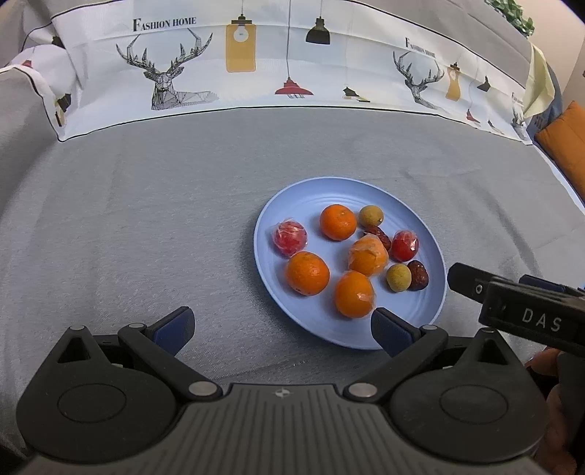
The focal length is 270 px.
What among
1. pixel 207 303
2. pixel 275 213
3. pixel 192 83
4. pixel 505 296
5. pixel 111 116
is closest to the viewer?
pixel 505 296

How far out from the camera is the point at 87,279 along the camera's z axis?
0.690ft

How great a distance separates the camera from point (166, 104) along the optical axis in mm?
407

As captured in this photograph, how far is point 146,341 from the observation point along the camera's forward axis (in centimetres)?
8.0

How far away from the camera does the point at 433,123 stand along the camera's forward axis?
52.7 cm

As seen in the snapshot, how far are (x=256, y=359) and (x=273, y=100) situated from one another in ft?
1.433

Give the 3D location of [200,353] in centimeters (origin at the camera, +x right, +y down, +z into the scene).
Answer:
(-6.7, 8.7, 19.6)

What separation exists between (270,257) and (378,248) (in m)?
0.100

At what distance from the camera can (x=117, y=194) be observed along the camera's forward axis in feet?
0.909

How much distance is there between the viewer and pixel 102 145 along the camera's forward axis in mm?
327

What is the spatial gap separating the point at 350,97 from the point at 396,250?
40.1cm

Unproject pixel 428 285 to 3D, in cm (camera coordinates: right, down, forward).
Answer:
(14.8, 4.3, 25.2)

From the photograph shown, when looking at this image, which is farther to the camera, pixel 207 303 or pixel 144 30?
pixel 144 30

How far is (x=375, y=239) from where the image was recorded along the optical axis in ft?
0.801

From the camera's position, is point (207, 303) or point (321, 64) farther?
point (321, 64)

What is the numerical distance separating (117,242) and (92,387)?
0.756 ft

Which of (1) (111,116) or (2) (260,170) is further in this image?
(1) (111,116)

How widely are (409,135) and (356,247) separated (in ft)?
1.145

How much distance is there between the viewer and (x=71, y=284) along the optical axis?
203mm

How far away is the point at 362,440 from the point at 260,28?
0.609 meters

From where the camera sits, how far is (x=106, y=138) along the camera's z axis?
0.336 meters

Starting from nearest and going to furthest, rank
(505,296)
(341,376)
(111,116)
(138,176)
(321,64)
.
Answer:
1. (505,296)
2. (341,376)
3. (138,176)
4. (111,116)
5. (321,64)

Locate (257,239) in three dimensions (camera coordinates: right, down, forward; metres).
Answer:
(-0.025, -0.004, 0.241)
